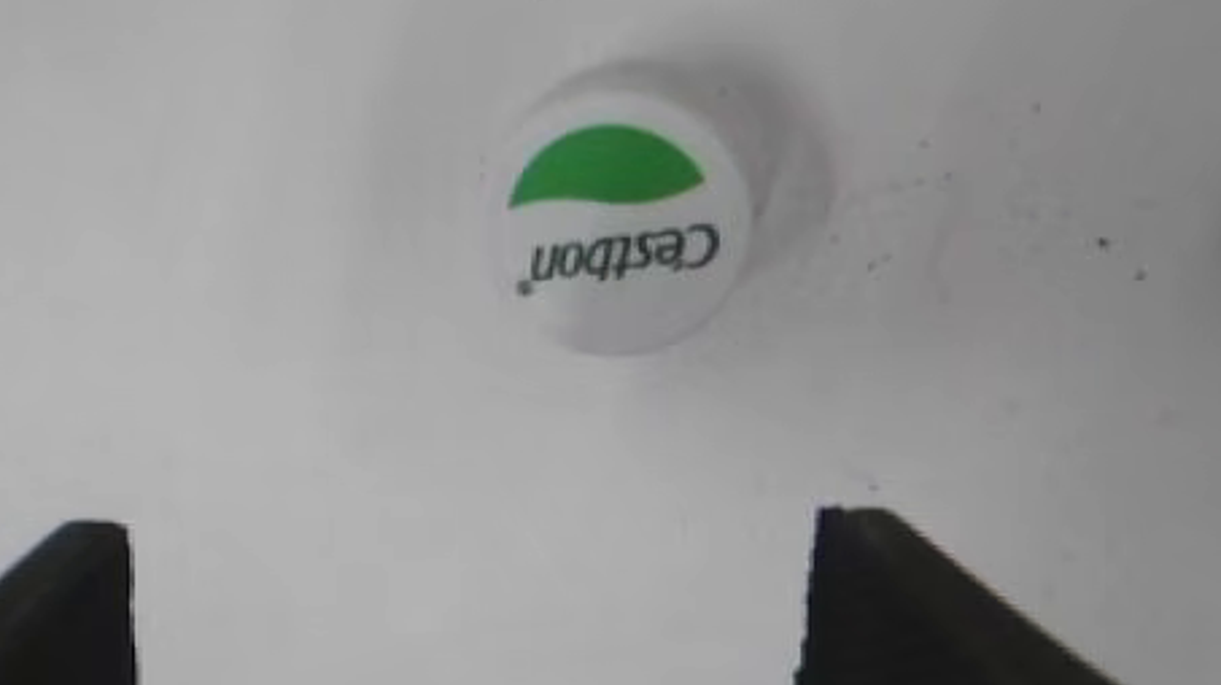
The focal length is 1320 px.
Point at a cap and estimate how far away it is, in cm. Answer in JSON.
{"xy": [621, 214], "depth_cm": 14.7}
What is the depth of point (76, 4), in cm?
15.9
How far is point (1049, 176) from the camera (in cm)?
14.5
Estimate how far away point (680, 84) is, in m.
0.149
